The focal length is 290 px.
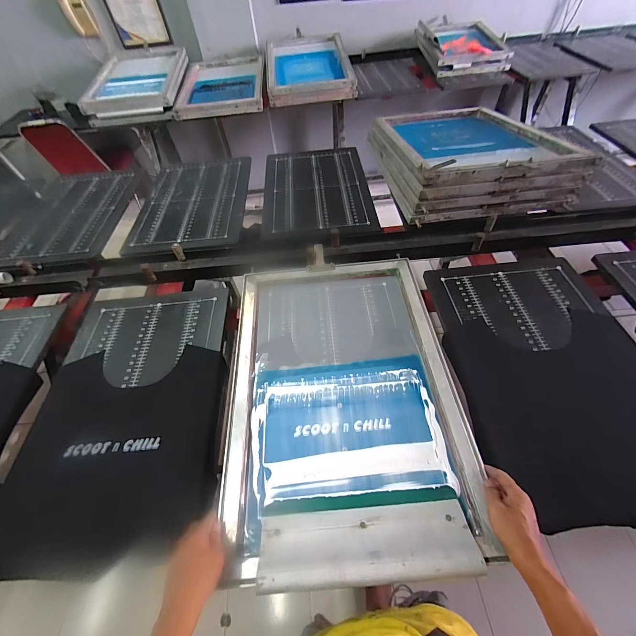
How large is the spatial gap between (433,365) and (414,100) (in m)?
2.234

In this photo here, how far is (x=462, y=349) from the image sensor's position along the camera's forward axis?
2.301 ft

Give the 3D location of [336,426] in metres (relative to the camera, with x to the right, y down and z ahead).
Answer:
(0.038, 0.220, 0.596)

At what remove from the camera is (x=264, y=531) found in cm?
47.8

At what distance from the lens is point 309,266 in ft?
2.714

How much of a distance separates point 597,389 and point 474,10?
7.239 ft

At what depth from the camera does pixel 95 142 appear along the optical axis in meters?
1.947

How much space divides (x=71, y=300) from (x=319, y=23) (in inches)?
78.02

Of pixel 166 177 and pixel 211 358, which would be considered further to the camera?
pixel 166 177

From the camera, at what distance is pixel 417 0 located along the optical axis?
162.1cm

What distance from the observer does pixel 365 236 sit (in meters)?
0.936

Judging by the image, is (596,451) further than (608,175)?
No

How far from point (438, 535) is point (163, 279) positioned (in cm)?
88.0

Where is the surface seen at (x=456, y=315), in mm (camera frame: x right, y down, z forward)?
(347, -7, 734)

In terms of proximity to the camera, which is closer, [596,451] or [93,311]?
[596,451]

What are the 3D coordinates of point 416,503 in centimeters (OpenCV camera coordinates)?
(16.4, 31.0, 49.0)

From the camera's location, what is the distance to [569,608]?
351 mm

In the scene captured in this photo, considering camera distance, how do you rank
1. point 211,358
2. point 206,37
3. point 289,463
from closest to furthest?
1. point 289,463
2. point 211,358
3. point 206,37

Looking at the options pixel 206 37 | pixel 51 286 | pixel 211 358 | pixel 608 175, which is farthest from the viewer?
pixel 206 37

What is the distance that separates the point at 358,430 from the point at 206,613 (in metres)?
0.994

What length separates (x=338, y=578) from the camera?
1.372ft

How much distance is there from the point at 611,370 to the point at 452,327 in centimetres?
35.7

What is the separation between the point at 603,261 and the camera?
790 millimetres
